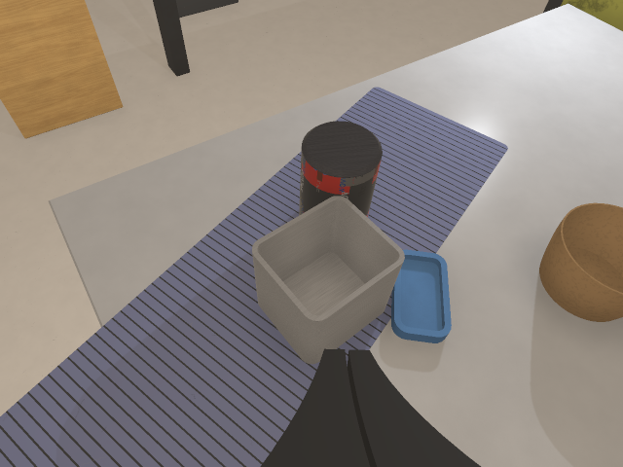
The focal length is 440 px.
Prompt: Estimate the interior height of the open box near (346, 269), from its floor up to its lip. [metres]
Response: 0.083

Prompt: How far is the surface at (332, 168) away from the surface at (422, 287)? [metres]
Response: 0.152

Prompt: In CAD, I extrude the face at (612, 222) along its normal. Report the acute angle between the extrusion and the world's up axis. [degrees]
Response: 84

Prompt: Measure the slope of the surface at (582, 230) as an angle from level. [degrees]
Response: 81

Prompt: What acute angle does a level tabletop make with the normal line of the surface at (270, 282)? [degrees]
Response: 1

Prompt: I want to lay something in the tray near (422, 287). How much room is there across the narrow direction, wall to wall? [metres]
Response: 0.040

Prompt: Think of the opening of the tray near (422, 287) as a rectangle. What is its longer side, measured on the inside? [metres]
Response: 0.080

